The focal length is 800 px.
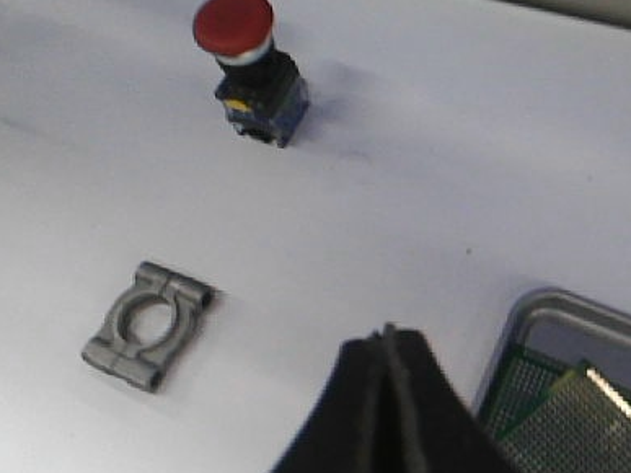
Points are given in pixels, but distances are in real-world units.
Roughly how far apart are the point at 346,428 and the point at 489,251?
271 mm

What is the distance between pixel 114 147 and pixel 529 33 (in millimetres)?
223

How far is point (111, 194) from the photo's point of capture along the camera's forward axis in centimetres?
41.2

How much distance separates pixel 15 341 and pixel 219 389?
0.336 ft

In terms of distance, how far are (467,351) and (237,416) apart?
99 mm

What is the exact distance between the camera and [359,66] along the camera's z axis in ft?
1.359

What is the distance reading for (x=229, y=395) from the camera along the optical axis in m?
0.346

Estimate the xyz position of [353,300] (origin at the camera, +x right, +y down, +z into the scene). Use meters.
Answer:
(0.017, 0.028, 0.353)

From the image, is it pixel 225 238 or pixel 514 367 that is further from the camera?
pixel 225 238

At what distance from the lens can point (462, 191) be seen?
36.7cm

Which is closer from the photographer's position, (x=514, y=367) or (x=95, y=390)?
(x=514, y=367)

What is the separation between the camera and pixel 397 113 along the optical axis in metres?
0.396

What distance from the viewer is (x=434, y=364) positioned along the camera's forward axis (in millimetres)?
103

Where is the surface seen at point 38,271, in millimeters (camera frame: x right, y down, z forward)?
(-132, 16, 398)

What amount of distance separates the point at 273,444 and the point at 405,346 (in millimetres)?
234

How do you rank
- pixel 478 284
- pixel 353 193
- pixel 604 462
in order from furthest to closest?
pixel 353 193 → pixel 478 284 → pixel 604 462

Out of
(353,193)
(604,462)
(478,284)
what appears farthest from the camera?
(353,193)

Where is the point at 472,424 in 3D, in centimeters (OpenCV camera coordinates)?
(1.7, 2.1, 8.8)

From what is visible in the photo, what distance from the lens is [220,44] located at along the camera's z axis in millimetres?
345

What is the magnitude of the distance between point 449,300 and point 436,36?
15.0 cm

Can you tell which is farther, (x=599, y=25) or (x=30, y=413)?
(x=599, y=25)

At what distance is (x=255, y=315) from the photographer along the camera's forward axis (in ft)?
1.183

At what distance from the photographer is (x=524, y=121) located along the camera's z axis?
0.376 m
